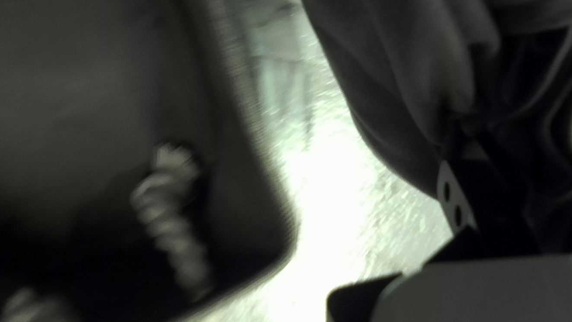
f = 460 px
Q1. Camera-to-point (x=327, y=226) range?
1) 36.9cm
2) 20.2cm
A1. 1

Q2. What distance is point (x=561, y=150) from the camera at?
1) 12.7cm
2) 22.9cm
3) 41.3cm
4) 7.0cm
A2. 1

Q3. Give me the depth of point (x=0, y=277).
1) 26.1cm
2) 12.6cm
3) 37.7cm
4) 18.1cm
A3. 1

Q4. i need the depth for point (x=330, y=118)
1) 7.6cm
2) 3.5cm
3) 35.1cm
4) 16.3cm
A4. 3

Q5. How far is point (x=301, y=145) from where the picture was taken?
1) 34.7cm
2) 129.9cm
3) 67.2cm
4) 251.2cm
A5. 1

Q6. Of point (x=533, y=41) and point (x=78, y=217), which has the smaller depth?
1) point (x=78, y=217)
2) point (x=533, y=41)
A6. 2

